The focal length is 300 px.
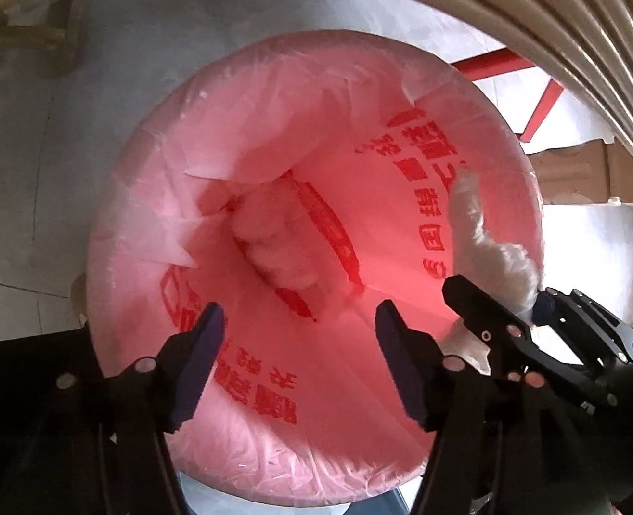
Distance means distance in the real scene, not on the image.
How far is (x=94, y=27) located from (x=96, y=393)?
1.680 ft

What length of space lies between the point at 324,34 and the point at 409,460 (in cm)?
24.2

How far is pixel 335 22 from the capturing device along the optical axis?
35.8cm

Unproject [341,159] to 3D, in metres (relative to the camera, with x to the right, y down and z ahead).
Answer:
(0.022, -0.082, 0.239)

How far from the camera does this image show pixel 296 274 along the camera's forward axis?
1.125 feet

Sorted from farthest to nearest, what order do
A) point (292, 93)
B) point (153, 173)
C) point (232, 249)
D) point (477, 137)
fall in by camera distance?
point (232, 249)
point (477, 137)
point (292, 93)
point (153, 173)

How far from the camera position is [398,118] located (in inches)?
6.40

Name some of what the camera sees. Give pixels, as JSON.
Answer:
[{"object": "red chair leg", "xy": [538, 111]}, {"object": "tissue", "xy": [490, 245]}, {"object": "clear plastic bag", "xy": [278, 251]}]

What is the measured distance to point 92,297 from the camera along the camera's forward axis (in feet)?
0.292

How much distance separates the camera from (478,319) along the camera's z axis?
0.405ft

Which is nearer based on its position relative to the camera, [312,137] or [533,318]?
[533,318]

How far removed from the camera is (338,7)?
14.07 inches

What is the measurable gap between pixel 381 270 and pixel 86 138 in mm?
422

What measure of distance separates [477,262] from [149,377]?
159 millimetres

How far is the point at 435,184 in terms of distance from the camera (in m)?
0.214

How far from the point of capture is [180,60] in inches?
12.27

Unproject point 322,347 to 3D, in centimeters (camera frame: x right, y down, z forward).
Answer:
(0.6, 9.2, 29.7)

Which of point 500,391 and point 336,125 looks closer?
point 500,391
